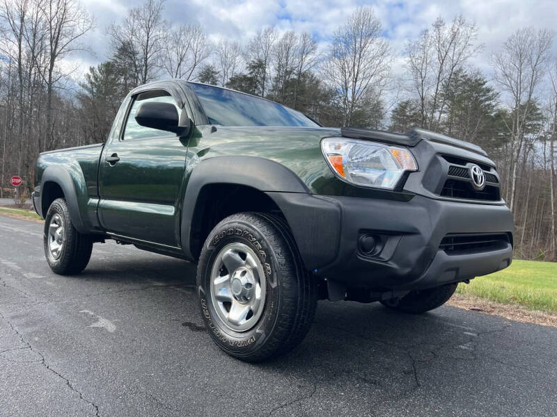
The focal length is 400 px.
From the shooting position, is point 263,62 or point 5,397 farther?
point 263,62

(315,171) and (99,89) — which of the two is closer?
(315,171)

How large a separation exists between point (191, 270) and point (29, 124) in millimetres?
31921

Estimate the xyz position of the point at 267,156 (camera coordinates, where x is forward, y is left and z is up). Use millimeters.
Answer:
(2387, 68, 307)

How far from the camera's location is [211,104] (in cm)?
327

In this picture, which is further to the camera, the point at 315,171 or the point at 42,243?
the point at 42,243

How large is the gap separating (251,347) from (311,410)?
0.52 metres

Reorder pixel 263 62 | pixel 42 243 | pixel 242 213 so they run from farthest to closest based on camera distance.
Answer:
pixel 263 62
pixel 42 243
pixel 242 213

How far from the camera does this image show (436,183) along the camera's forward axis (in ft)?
7.08

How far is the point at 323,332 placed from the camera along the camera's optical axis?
2990mm

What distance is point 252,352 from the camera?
227 cm

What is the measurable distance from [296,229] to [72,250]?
322cm

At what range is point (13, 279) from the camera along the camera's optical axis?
4387 millimetres

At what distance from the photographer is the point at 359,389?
209 centimetres

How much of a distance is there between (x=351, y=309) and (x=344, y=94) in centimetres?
2407

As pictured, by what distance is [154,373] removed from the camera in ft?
7.20

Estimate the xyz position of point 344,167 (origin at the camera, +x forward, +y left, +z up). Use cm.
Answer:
(210, -35, 22)

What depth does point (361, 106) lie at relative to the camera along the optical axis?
2534cm

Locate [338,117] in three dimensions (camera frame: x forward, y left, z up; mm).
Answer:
(25828, -3817, 5826)

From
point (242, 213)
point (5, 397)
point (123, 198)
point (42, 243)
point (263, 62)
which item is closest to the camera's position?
point (5, 397)

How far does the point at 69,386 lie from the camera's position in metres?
2.04

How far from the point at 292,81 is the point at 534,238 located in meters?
29.9

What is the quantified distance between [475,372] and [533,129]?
121ft
